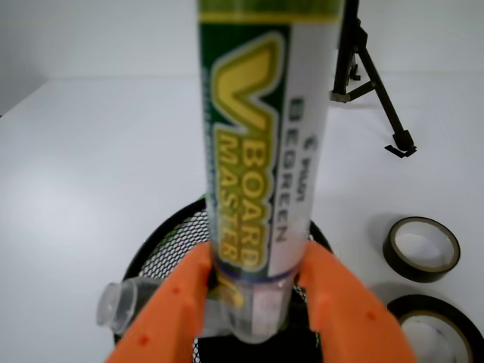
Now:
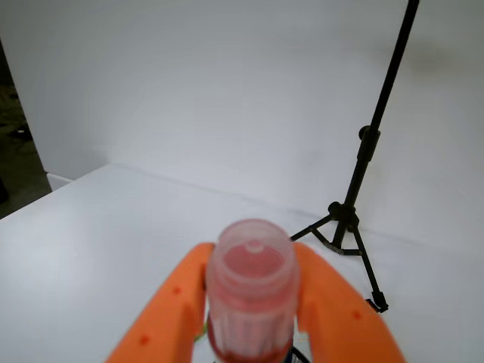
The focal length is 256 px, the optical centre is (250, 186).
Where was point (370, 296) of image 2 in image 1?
[391, 143]
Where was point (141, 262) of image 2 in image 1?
[97, 169]
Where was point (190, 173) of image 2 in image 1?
[141, 59]
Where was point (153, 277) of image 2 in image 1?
[115, 182]
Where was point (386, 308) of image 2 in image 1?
[414, 150]
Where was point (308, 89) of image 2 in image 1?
out of view
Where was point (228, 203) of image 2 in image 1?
[196, 85]
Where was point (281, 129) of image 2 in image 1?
out of view
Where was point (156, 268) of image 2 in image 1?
[117, 171]
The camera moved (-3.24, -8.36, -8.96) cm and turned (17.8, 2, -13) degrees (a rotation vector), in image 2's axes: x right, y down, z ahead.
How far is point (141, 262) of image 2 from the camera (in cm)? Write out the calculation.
Match in image 1: (97, 169)
Lens distortion: small
Corrected for the turn = (97, 169) rotated by (-17.8, -2, 13) degrees = (82, 213)
Disparity in x = 82 − 141 = -59 px
Pixels from centre = 82 − 250 = -168 px
Depth = (focal length × move right − pixels from centre × move ahead) ÷ disparity = (256 × (-3.24) − (-168) × (-8.96)) ÷ (-59) = (-829.44 − 1505.28) ÷ (-59) = -2334.72 ÷ (-59) = 39.6 cm
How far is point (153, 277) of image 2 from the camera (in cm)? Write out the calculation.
Match in image 1: (115, 182)
Lens distortion: small
Corrected for the turn = (115, 182) rotated by (-17.8, -2, 13) degrees = (95, 230)
Disparity in x = 95 − 153 = -58 px
Pixels from centre = 95 − 250 = -155 px
Depth = (focal length × move right − pixels from centre × move ahead) ÷ disparity = (256 × (-3.24) − (-155) × (-8.96)) ÷ (-58) = (-829.44 − 1388.8) ÷ (-58) = -2218.24 ÷ (-58) = 38.2 cm
